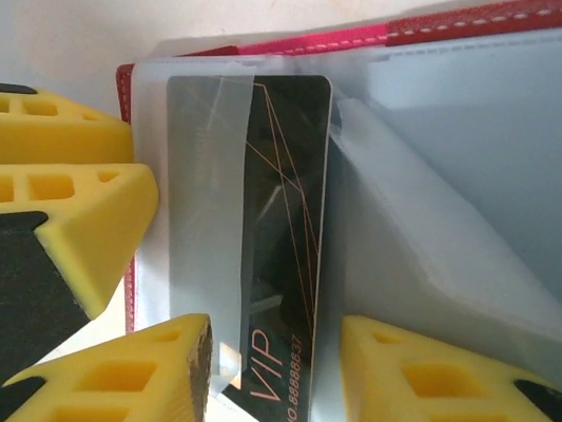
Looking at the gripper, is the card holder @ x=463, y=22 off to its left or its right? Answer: Easy: right.
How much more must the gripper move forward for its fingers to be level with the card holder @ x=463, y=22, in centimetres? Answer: The card holder @ x=463, y=22 is 0.9 centimetres ahead.
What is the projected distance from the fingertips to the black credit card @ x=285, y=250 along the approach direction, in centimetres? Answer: 0.7 centimetres from the fingertips.
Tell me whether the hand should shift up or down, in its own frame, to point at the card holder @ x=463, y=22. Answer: Shift up.
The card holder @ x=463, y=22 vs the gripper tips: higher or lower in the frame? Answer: The card holder @ x=463, y=22 is higher in the frame.
